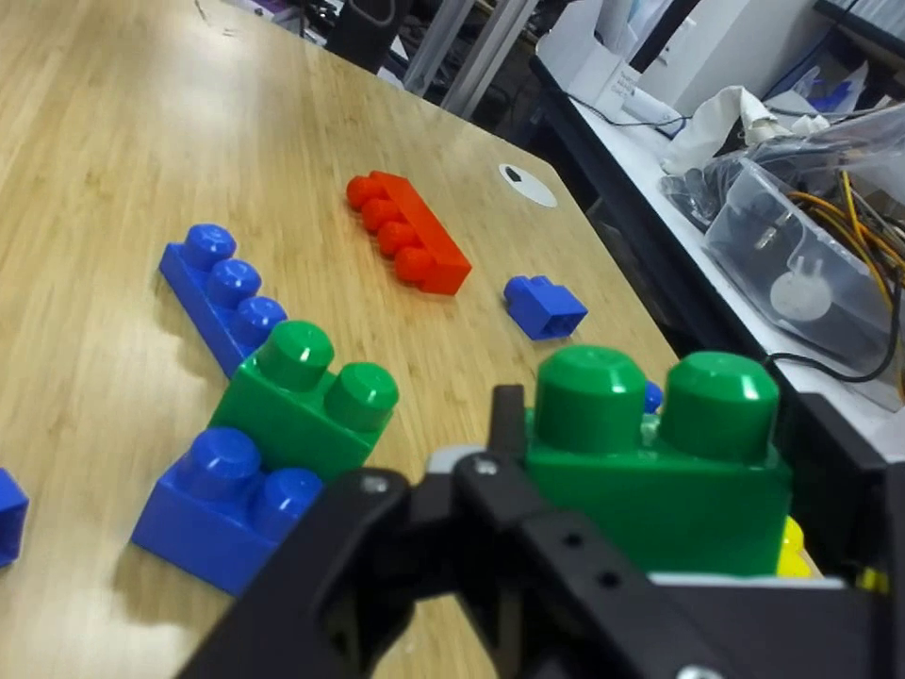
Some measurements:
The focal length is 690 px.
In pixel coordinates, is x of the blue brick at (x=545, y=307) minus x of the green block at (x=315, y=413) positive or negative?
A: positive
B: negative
A
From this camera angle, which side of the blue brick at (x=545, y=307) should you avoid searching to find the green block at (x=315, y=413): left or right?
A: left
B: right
B
